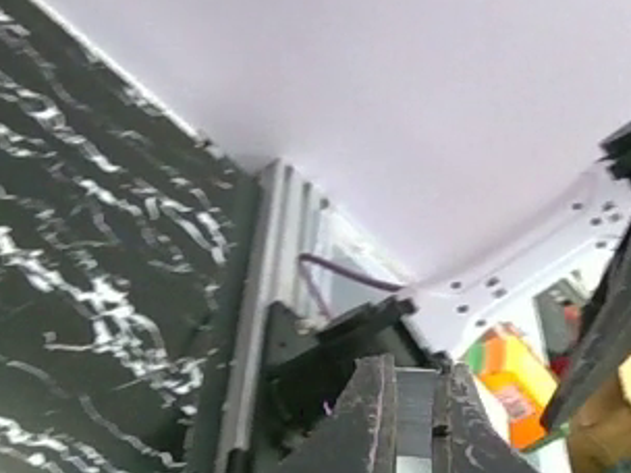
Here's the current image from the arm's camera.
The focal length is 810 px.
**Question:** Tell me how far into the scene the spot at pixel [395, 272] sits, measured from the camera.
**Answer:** About 39.3 inches.

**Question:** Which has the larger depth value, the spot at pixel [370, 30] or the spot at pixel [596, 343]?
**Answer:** The spot at pixel [370, 30].

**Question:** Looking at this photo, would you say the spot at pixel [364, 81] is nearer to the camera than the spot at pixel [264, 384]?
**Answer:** No.

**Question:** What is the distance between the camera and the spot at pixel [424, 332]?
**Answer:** About 23.7 inches.

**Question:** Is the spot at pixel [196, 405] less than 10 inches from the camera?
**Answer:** No.

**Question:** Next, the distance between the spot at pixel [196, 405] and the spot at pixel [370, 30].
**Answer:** About 15.9 inches.

